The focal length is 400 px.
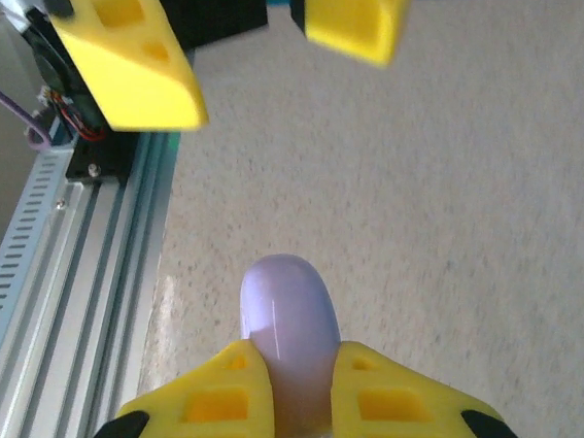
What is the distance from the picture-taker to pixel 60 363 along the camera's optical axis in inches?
13.83

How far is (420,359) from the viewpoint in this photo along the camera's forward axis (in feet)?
1.096

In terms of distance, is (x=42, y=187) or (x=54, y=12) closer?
(x=54, y=12)

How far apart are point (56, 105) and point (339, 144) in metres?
0.337

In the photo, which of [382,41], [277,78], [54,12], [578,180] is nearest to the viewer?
[54,12]

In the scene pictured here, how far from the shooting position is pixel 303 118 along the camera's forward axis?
0.494 metres

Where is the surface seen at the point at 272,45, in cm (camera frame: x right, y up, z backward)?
(-2.8, 24.8, -57.6)

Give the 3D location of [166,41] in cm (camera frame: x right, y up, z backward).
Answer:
(-3.0, 4.2, -9.6)

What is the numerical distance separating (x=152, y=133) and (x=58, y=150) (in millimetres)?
115

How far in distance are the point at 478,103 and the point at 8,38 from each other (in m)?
0.696

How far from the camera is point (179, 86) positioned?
95mm

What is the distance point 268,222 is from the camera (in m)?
0.416

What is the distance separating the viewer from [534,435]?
299mm

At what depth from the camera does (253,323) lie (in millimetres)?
91

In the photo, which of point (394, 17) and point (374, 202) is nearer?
point (394, 17)

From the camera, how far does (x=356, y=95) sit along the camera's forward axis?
510 mm

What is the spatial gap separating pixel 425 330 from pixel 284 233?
0.524ft

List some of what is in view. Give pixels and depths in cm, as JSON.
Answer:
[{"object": "case", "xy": [287, 316], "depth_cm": 8.7}, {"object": "aluminium rail", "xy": [59, 266], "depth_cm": 40.2}]
